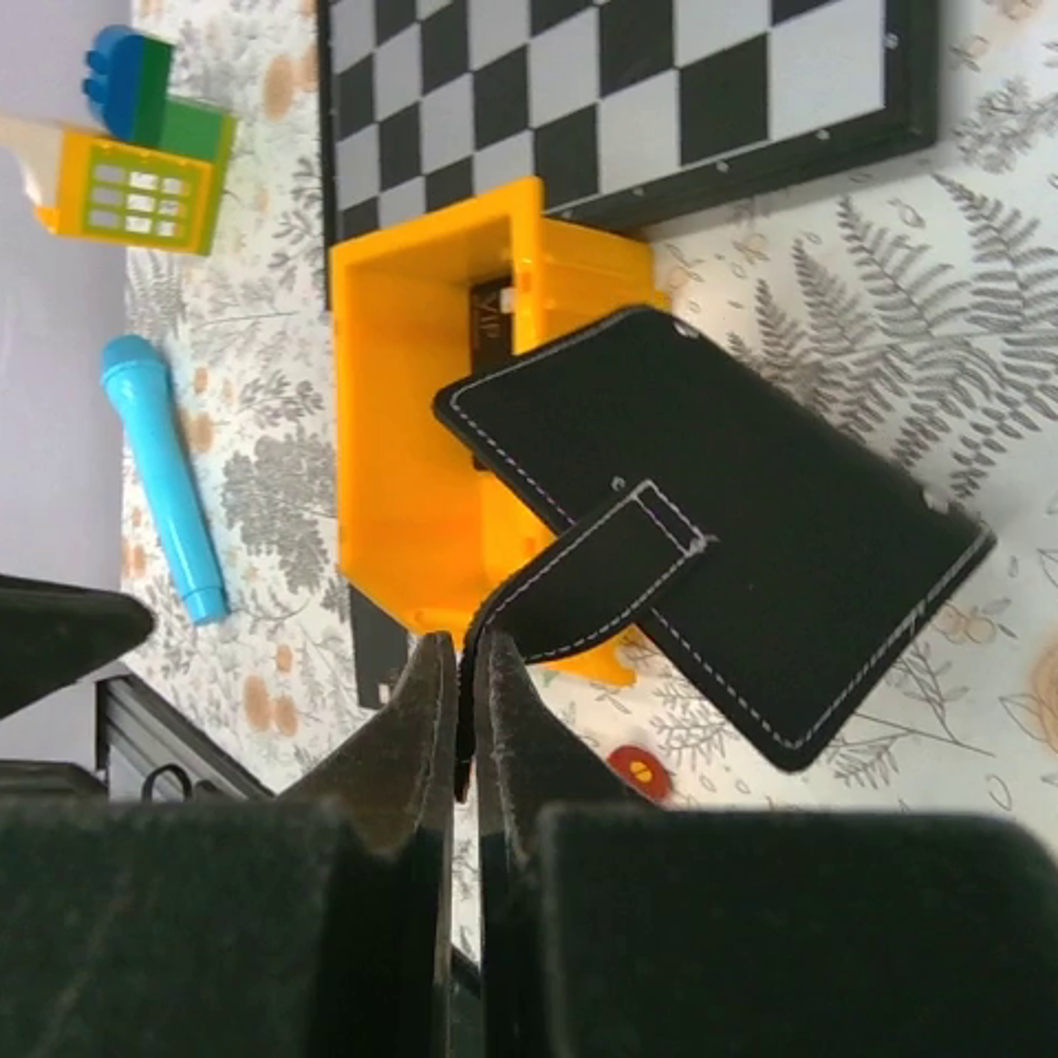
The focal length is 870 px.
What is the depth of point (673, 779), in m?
0.350
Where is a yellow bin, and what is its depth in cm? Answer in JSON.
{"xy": [437, 530], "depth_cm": 40.1}
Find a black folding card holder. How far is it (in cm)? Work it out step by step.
Position in the image: (814, 556)
Endpoints: (471, 377), (890, 662)
Span in pixels = √((890 - 471)² + (662 - 377)²) = 507 px
True span ≈ 10.4 cm
Distance from the camera = focal length × true span / span in pixels = 870 × 10.4 / 507 = 17.8 cm
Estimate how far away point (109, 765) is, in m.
0.851
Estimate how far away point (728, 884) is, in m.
0.032
